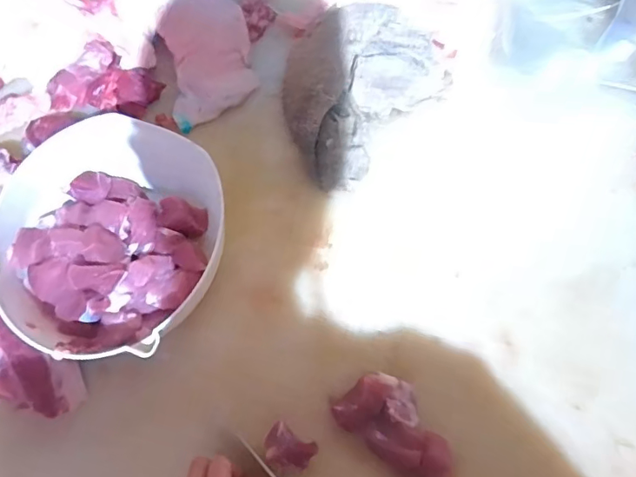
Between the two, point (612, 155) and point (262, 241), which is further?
point (612, 155)

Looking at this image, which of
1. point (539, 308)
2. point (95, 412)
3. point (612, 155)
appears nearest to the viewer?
point (95, 412)

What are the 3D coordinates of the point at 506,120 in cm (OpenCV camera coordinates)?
(22.4, -14.2, 62.9)

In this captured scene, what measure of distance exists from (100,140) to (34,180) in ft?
0.245

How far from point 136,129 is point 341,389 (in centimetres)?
33.1

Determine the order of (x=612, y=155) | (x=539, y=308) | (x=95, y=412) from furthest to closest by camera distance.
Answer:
(x=612, y=155), (x=539, y=308), (x=95, y=412)

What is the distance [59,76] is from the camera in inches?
22.63

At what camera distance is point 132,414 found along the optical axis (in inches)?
19.25

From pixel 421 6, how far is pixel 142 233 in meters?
0.454

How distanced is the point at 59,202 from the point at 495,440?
49.0cm

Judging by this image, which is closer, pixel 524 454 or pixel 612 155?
pixel 524 454

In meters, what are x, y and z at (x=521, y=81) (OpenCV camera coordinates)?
(0.251, -0.196, 0.654)

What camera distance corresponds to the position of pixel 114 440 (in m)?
0.480

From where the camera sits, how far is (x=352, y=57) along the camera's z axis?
1.844 ft

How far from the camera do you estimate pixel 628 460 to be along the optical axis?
0.499 meters

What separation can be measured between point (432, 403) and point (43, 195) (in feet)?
1.436

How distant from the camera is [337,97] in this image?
0.554 m

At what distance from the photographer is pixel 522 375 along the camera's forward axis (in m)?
0.525

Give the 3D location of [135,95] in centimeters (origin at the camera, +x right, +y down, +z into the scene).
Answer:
(-21.6, -16.9, 57.6)

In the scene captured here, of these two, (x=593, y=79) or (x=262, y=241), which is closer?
(x=262, y=241)

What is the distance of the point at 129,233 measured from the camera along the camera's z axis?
0.498 meters

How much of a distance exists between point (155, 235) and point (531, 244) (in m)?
0.402

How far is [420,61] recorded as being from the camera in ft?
1.942
